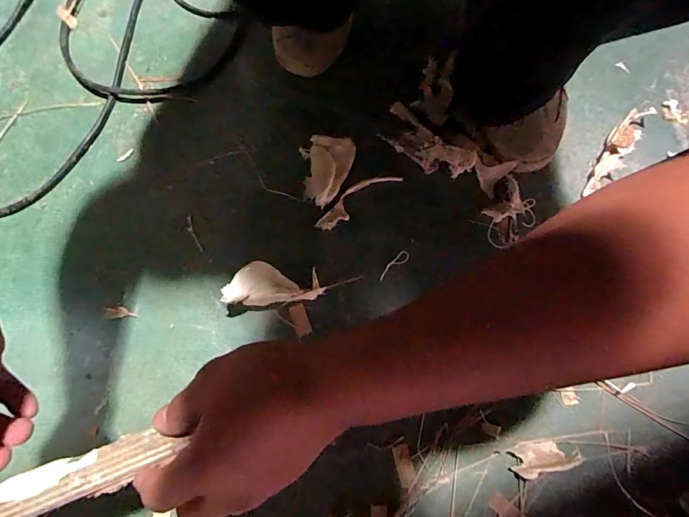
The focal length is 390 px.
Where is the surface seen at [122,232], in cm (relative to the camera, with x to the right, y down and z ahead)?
(-28.6, -3.4, 50.8)

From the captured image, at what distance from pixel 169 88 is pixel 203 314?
32.9cm

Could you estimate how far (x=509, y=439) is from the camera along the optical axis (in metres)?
0.436

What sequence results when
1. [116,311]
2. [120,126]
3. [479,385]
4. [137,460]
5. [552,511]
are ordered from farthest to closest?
[120,126]
[116,311]
[552,511]
[137,460]
[479,385]

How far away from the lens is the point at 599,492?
0.423 meters

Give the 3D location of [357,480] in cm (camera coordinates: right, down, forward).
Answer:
(1.5, 24.5, 43.4)

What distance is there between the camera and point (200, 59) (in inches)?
22.68

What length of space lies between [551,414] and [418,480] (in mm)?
169

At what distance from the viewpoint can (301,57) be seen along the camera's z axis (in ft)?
1.747

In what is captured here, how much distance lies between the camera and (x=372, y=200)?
542 mm

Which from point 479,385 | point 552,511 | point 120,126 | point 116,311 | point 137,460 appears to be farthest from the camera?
point 120,126

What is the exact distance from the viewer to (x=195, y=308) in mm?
481

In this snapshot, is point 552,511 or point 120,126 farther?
point 120,126

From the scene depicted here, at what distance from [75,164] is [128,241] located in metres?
0.138

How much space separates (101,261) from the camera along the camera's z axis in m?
0.500

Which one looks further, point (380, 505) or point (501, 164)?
point (501, 164)

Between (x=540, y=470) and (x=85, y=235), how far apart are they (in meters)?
0.608

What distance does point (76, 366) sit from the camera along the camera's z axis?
0.466 m

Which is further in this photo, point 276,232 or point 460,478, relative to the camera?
point 276,232

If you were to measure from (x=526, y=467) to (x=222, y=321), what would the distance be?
38.1 centimetres

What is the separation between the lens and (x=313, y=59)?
53.7 centimetres

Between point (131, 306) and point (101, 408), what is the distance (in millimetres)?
118

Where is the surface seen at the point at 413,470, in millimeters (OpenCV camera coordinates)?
(76, 234, 433)
